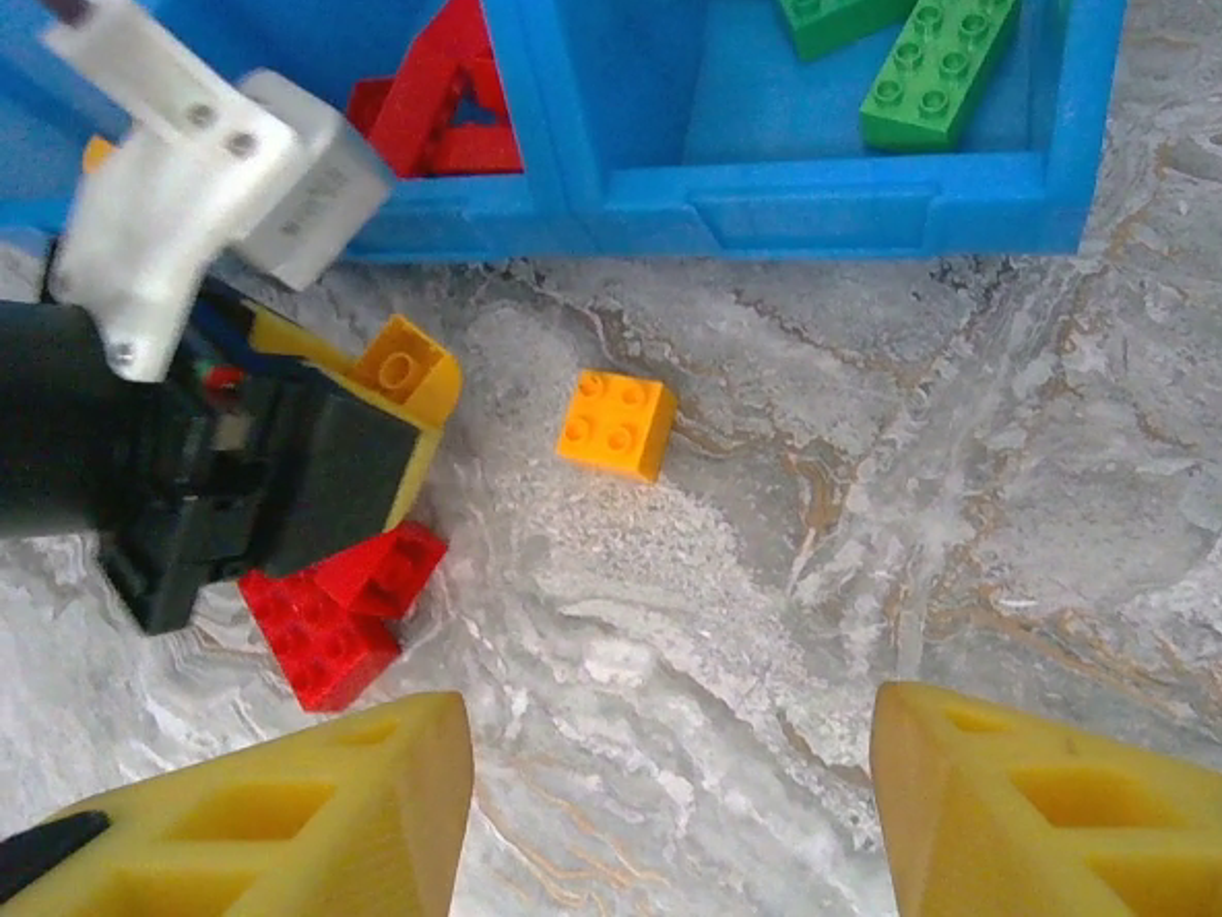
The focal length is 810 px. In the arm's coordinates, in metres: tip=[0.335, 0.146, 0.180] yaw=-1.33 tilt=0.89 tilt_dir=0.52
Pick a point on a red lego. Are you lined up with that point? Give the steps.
Red lego: pixel (374, 577)
Where the gripper would land if it went straight down: (850, 745)
Offset right in the picture ≈ -0.153 m
Offset up in the picture ≈ 0.057 m
Picture right, in the arm's axes = (cos(yaw), sin(yaw)) = (cos(-1.33), sin(-1.33)) = (0.238, -0.971)
Picture up, in the arm's axes = (-sin(yaw), cos(yaw)) = (0.971, 0.238)
Move = offset right × picture right + offset up × picture up = -0.153 × (0.238, -0.971) + 0.057 × (0.971, 0.238) = (0.019, 0.162) m
Goal = tip + move = (0.335, 0.146) + (0.019, 0.162) = (0.354, 0.308) m
Length of the move = √(0.019² + 0.162²) = 0.163 m
Lined up (within 0.02 m)? 0.163 ≥ 0.02, so no
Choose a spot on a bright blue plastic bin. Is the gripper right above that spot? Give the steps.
Bright blue plastic bin: pixel (676, 127)
Where the gripper would land if it went straight down: (850, 745)
Offset right in the picture ≈ -0.039 m
Offset up in the picture ≈ 0.221 m
Picture right, in the arm's axes = (cos(yaw), sin(yaw)) = (cos(-1.33), sin(-1.33)) = (0.238, -0.971)
Picture up, in the arm's axes = (-sin(yaw), cos(yaw)) = (0.971, 0.238)
Move = offset right × picture right + offset up × picture up = -0.039 × (0.238, -0.971) + 0.221 × (0.971, 0.238) = (0.205, 0.090) m
Goal = tip + move = (0.335, 0.146) + (0.205, 0.090) = (0.540, 0.236) m
Length of the move = √(0.205² + 0.090²) = 0.224 m
Lined up (within 0.02 m)? 0.224 ≥ 0.02, so no
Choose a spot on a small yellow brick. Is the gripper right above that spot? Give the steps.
Small yellow brick: pixel (622, 416)
Where the gripper would land if it went straight down: (850, 745)
Offset right in the picture ≈ -0.061 m
Offset up in the picture ≈ 0.104 m
Picture right, in the arm's axes = (cos(yaw), sin(yaw)) = (cos(-1.33), sin(-1.33)) = (0.238, -0.971)
Picture up, in the arm's axes = (-sin(yaw), cos(yaw)) = (0.971, 0.238)
Move = offset right × picture right + offset up × picture up = -0.061 × (0.238, -0.971) + 0.104 × (0.971, 0.238) = (0.086, 0.084) m
Goal = tip + move = (0.335, 0.146) + (0.086, 0.084) = (0.421, 0.230) m
Length of the move = √(0.086² + 0.084²) = 0.120 m
Lined up (within 0.02 m)? 0.120 ≥ 0.02, so no
